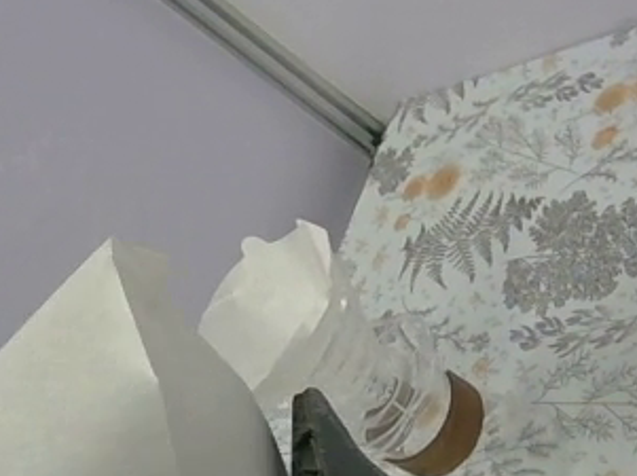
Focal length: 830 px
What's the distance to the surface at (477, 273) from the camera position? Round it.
around 0.69 m
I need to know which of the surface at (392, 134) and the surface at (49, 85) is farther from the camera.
the surface at (392, 134)
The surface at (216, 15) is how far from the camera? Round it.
around 0.88 m
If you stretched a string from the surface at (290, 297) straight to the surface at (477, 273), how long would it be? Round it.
around 0.30 m
